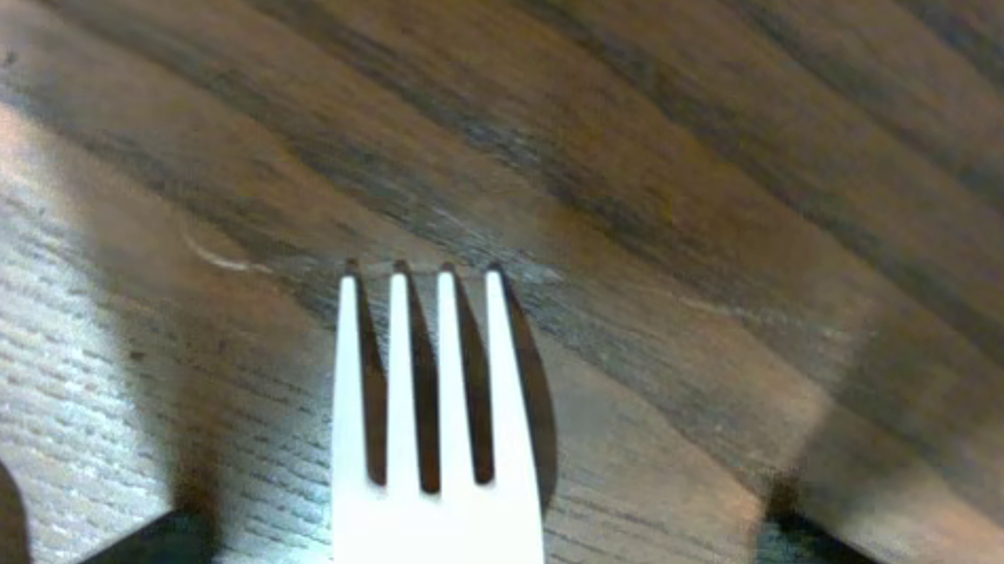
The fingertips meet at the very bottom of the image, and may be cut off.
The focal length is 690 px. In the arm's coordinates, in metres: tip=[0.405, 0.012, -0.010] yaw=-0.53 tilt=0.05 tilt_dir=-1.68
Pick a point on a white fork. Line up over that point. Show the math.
White fork: at (438, 552)
Where the gripper would land: (468, 549)
Offset right in the image ≈ -0.004 m
Offset up in the image ≈ 0.006 m
Image right, in the arm's axes = (cos(yaw), sin(yaw)) = (cos(-0.53), sin(-0.53)) = (0.863, -0.506)
Image up, in the arm's axes = (-sin(yaw), cos(yaw)) = (0.506, 0.863)
Move = offset right × image right + offset up × image up = -0.004 × (0.863, -0.506) + 0.006 × (0.506, 0.863) = (0.000, 0.007) m
New position = tip + move = (0.405, 0.012) + (0.000, 0.007) = (0.405, 0.019) m
Distance to move = √(0.000² + 0.007²) = 0.007 m
Already lined up (within 0.02 m)? 0.007 < 0.02, so yes
